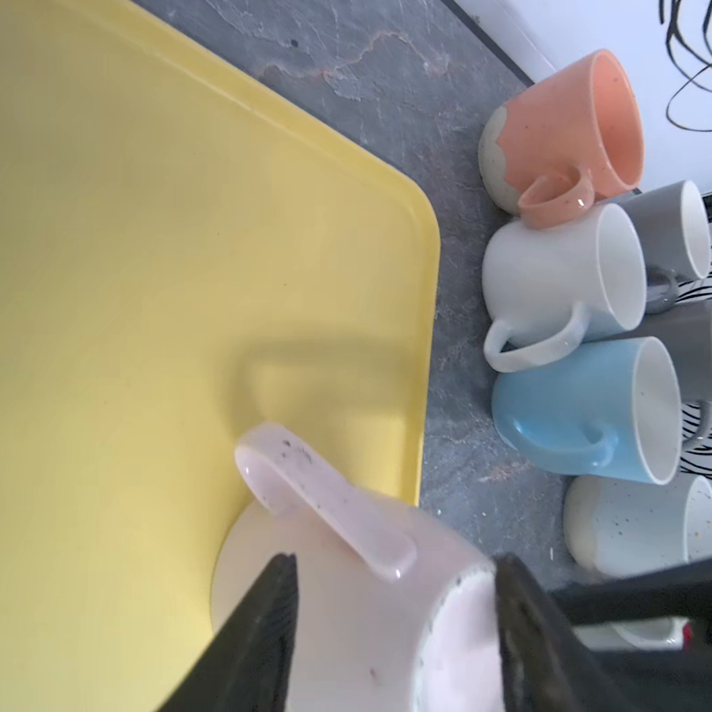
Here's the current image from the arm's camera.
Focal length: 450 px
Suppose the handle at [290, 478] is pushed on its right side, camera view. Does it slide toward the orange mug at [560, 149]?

no

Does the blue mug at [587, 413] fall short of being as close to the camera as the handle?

yes

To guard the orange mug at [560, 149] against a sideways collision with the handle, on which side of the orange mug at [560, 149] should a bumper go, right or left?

left

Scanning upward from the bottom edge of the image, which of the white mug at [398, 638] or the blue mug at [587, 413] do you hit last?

the blue mug

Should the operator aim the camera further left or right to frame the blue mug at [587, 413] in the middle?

right

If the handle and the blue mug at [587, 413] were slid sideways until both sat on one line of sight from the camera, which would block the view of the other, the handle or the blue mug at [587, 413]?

the handle

